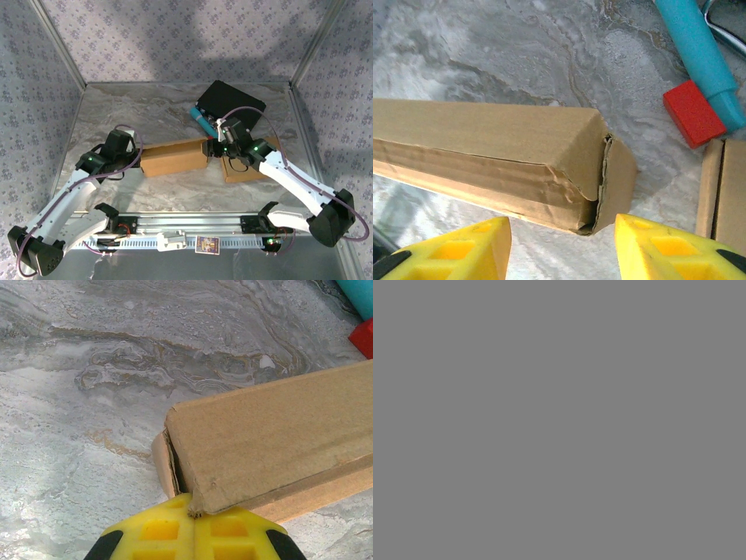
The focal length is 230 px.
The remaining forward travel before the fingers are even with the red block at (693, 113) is 13.6 cm.
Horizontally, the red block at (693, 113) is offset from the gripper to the right.
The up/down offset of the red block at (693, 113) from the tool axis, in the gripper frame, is 0.3 cm up.
